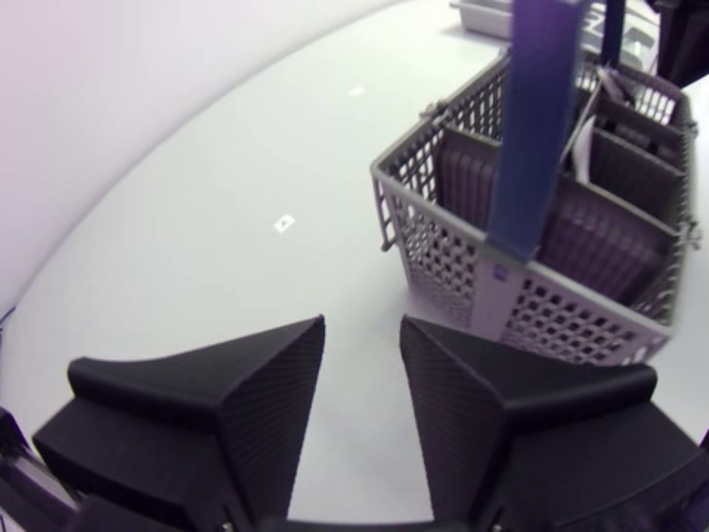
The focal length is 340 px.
Estimate depth: the point at <211, 46>. Answer in cm.
Answer:
46.4 cm.
What's the range from the camera to the point at <403, 70> (cm)?
Answer:
42.2 cm.
Quick check: how far is the point at <211, 46> from the point at <89, 296> (cm)?
Answer:
45.9 cm.
depth from camera for the point at <287, 65>
Answer in cm.
Answer:
52.8 cm.
the depth at the point at <108, 288> (cm)?
Answer:
32.9 cm.
I need to know: is the point at <375, 396> nearer the camera than the point at <316, 27> is? True or false?
Answer:
True.
